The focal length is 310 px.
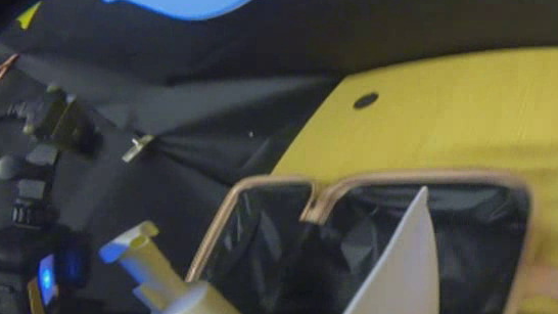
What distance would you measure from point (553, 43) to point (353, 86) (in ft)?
1.408

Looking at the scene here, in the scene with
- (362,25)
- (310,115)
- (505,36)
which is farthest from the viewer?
(310,115)

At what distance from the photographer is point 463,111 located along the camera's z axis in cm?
39.4

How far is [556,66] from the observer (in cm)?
29.6

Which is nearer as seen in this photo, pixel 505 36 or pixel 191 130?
pixel 505 36

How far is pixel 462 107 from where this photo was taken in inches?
15.73

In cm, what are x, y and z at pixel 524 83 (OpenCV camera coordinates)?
(32.2, -15.7, 33.1)

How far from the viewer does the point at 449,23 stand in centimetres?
41.4

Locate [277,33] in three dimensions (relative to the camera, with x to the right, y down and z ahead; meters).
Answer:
(-0.031, -0.279, 0.547)

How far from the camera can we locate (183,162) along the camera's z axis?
830 mm

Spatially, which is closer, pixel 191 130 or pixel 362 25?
pixel 362 25

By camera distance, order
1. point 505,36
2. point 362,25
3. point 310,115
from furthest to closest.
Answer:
point 310,115 > point 362,25 > point 505,36

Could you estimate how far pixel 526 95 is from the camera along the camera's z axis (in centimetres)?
31.9

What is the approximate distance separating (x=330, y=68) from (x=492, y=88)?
13.13 inches

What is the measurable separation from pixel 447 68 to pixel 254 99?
400 millimetres

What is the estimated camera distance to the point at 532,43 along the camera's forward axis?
0.333m

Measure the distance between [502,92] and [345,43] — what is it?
0.321m

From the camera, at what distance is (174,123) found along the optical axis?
2.356ft

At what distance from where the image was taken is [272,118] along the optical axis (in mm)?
740

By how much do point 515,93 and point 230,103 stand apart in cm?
55.9

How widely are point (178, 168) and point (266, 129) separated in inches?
11.11

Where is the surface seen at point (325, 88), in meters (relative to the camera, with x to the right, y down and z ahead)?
(0.089, -0.177, 0.674)
